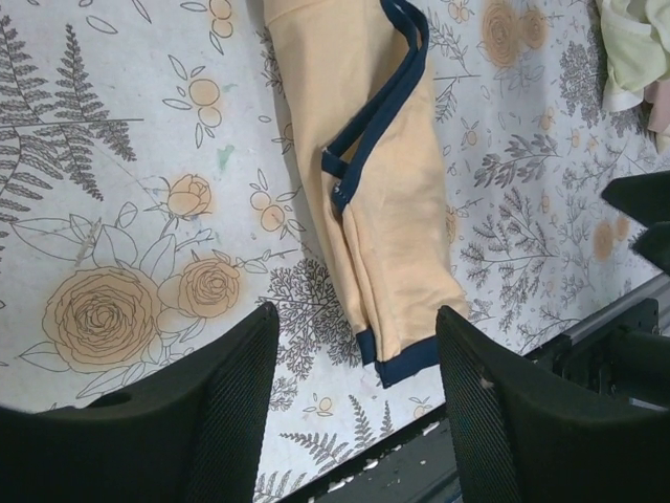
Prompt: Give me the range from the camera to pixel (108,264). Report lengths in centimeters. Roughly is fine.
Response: 18 centimeters.

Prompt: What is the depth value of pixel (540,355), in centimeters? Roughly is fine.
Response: 35 centimeters.

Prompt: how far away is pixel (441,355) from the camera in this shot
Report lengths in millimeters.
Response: 136 millimeters.

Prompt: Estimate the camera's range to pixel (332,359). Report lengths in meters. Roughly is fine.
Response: 0.24 meters.

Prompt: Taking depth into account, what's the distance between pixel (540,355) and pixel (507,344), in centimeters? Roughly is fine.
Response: 5 centimeters.

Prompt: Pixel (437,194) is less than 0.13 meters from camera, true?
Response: No.

